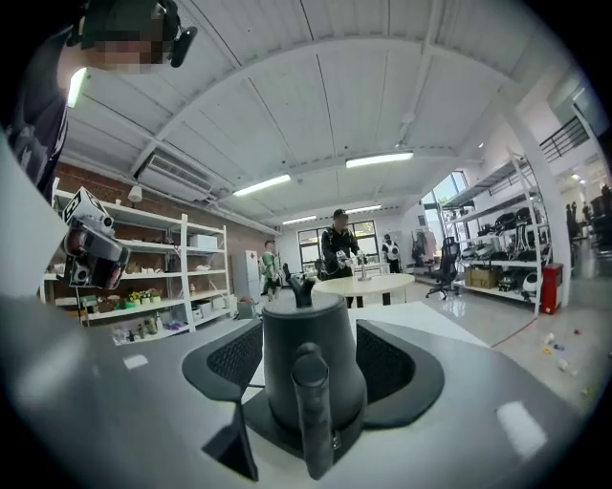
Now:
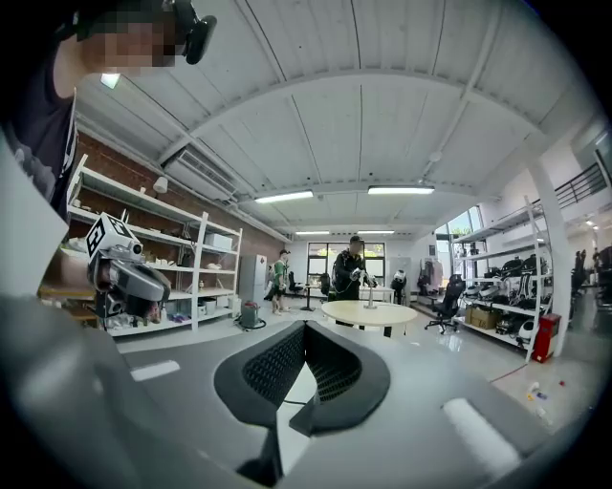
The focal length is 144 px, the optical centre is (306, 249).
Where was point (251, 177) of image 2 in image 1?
[225, 170]
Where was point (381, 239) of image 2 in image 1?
[369, 216]
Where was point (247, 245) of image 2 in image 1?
[234, 243]
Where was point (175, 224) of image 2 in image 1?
[156, 232]
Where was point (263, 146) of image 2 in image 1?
[231, 136]
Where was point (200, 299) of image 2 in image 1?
[193, 303]
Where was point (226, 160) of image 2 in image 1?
[196, 158]
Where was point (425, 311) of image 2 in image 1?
[423, 281]
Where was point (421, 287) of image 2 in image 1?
[416, 259]
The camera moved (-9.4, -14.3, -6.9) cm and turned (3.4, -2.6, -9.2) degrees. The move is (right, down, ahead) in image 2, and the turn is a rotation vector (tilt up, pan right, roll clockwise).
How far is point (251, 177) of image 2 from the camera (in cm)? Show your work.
In image 1: (225, 170)
Lens distortion: too large to triangulate
Depth ≈ 254.4 cm
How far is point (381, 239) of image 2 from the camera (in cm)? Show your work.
In image 1: (369, 216)
Lens distortion: small
Corrected for the turn = (369, 216) rotated by (-3.4, 2.6, 9.2) degrees = (380, 235)
Shift in y = 235 − 239 = -4 px, too small to triangulate
Depth ≈ 505.0 cm
